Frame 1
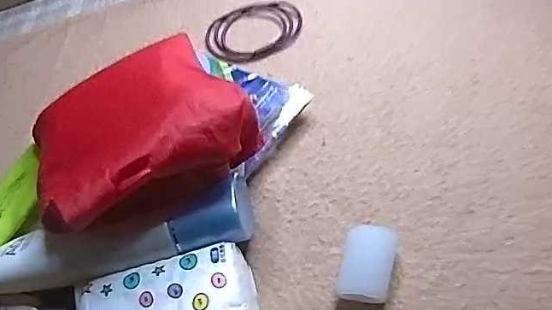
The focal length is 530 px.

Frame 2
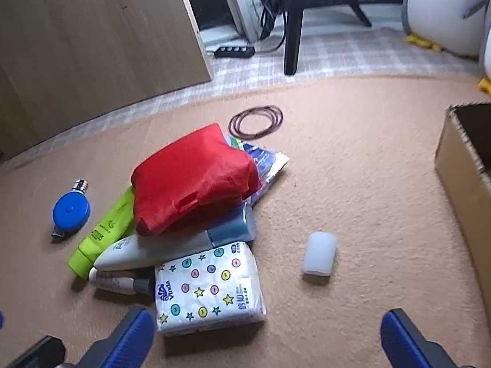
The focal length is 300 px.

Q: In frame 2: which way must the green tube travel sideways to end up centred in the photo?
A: right
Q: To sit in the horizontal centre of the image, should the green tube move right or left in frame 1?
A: right
